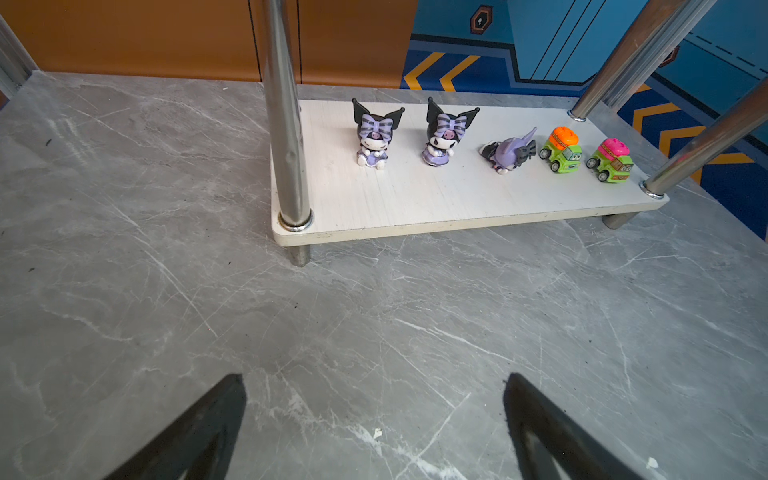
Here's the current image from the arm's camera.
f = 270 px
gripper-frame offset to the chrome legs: left: 54 mm, up: 70 mm, forward: 110 mm
